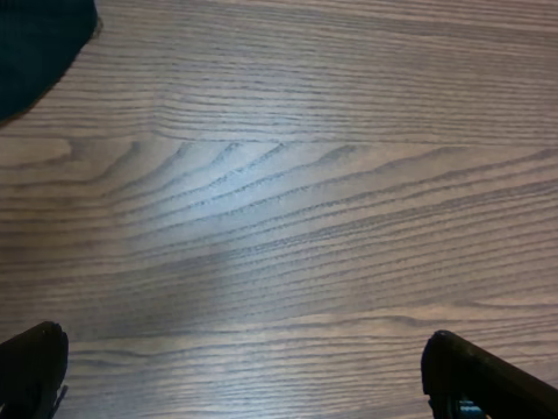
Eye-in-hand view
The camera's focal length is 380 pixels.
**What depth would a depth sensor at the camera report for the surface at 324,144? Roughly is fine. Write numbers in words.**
twenty-seven centimetres

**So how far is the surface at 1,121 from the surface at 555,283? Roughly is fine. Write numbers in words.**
forty-two centimetres

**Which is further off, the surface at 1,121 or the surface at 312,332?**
the surface at 312,332

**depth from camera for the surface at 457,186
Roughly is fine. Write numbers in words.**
thirty centimetres

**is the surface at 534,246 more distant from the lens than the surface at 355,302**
yes

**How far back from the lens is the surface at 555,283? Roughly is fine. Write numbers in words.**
thirty-three centimetres

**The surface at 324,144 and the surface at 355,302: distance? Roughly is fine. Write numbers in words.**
eleven centimetres

